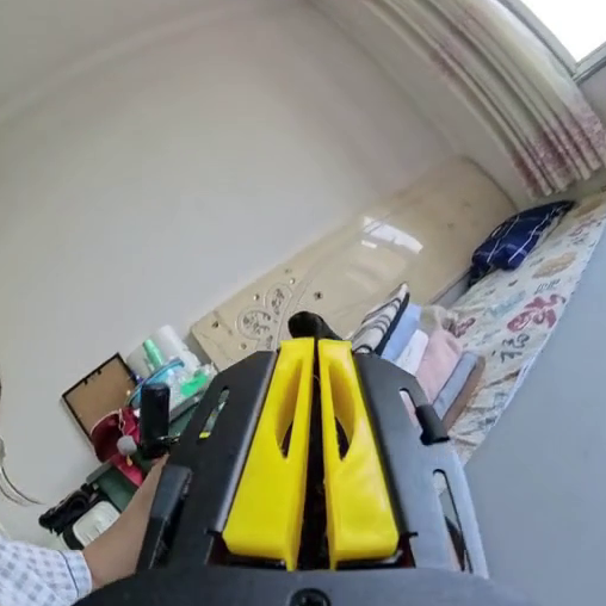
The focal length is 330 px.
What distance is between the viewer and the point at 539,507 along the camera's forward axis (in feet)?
1.477

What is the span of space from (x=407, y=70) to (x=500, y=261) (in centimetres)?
199.7

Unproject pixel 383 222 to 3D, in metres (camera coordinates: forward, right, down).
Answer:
(2.500, 0.610, -0.625)

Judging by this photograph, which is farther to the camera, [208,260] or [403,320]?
[208,260]

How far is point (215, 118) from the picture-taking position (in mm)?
2426

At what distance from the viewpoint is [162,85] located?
93.41 inches

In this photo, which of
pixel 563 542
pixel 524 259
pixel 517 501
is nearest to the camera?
pixel 563 542

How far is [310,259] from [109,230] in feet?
4.772

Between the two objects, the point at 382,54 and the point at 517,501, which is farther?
the point at 382,54

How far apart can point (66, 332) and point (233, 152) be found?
1.769 metres

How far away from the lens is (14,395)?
180.5cm

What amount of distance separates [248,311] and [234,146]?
4.277 feet

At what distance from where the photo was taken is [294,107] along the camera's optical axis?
258.0 cm

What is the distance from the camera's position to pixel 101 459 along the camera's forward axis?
4.773 ft

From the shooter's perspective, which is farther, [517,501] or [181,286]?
[181,286]

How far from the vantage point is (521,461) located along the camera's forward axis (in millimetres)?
589

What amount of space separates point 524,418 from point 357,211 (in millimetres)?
2095

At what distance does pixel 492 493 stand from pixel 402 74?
3.374 metres

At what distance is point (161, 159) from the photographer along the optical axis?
230.0cm

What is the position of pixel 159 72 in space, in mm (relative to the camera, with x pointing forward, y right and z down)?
(2379, -1216, -1998)

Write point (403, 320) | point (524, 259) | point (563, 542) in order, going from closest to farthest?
point (563, 542), point (403, 320), point (524, 259)

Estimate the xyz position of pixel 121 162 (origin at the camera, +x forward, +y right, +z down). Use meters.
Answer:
(2.232, -1.360, -1.086)

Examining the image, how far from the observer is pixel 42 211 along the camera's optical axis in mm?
2062
